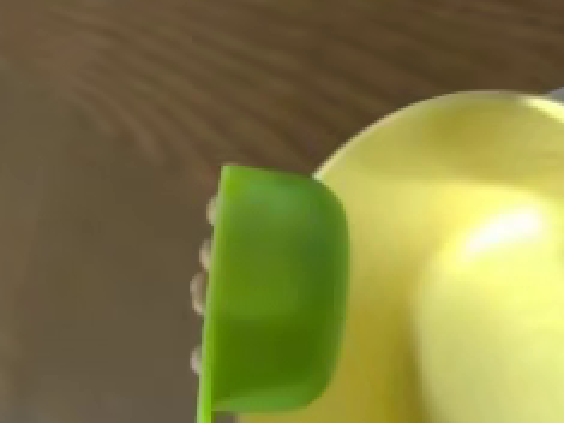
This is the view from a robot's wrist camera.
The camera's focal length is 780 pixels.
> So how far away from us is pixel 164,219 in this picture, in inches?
~15.8 in
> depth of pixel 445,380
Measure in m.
~0.203 m
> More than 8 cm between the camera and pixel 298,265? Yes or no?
yes
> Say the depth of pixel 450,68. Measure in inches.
~10.8 in
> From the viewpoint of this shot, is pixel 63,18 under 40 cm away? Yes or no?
no
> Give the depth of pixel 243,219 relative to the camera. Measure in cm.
~12.5 cm
